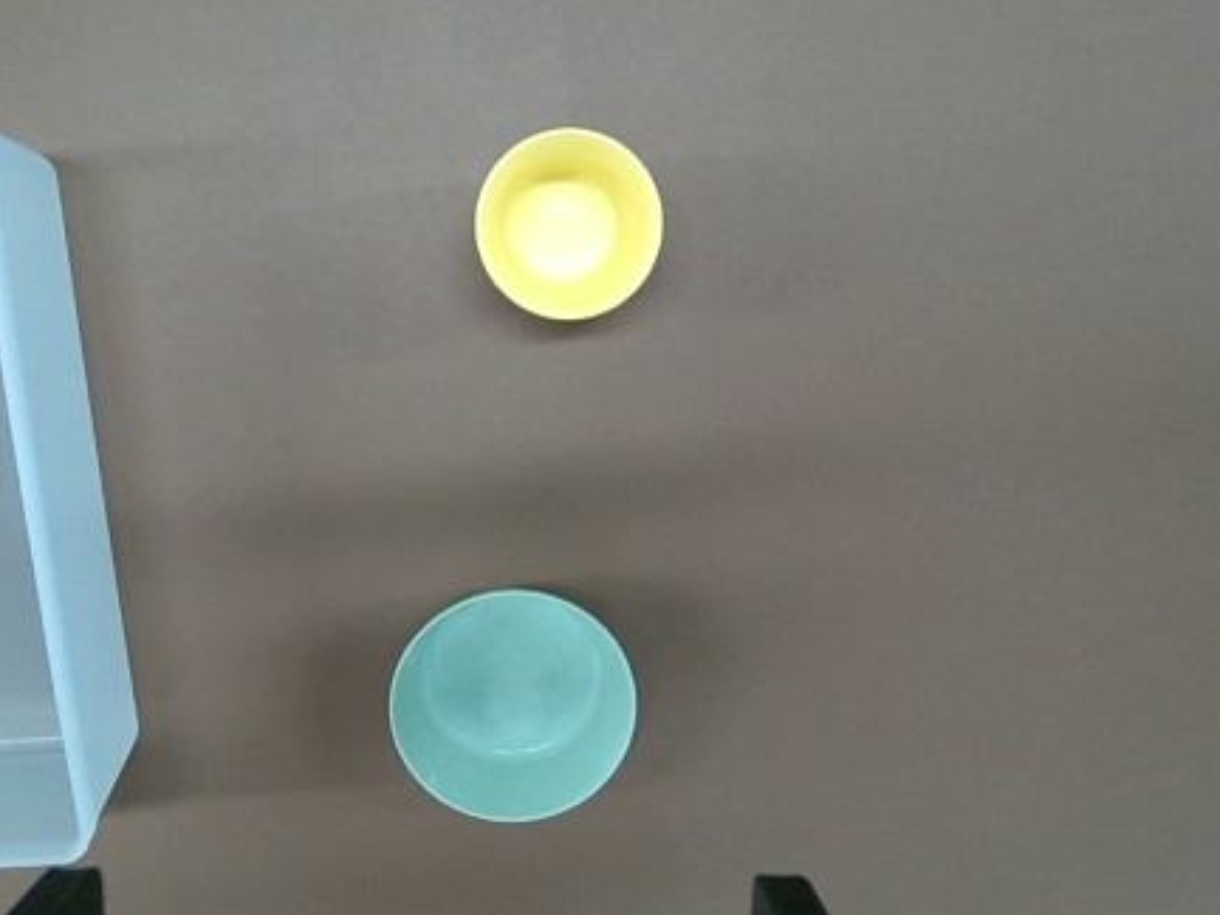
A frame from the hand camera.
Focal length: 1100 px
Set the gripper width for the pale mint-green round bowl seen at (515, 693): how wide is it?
12.3 centimeters, roughly.
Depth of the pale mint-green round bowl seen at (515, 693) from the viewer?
Somewhere near 57.9 centimeters.
